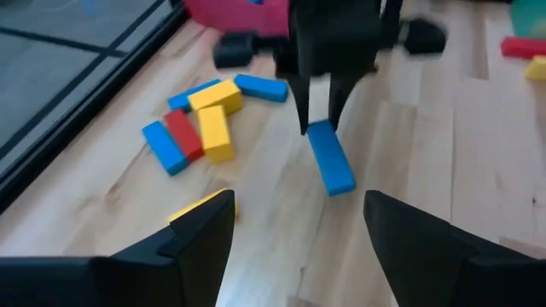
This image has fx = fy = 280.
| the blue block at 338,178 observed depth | 238 mm |
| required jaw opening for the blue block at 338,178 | 26 mm |
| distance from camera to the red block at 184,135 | 330 mm |
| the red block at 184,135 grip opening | 26 mm |
